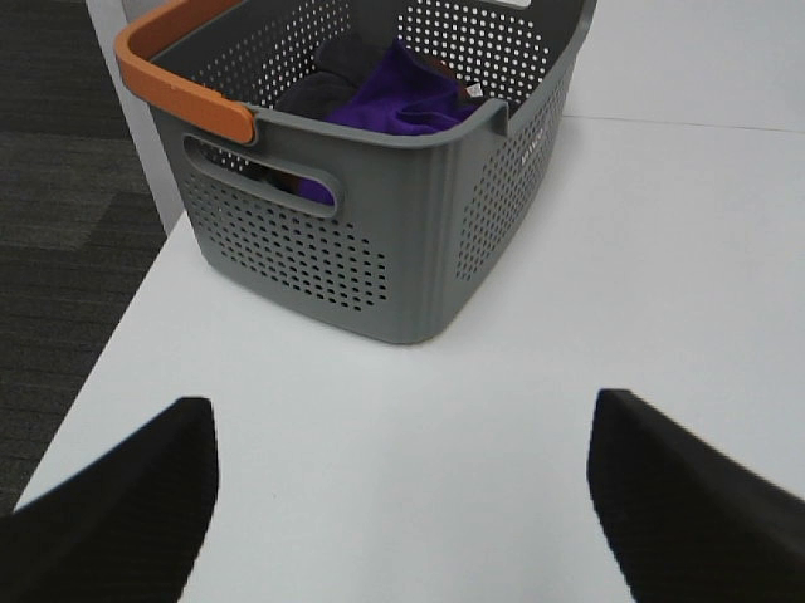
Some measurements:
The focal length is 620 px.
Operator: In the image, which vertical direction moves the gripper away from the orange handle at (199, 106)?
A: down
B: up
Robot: A: down
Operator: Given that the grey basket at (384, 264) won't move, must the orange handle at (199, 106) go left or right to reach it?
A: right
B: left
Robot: A: right
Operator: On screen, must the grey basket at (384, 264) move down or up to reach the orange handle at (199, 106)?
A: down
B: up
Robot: B: up
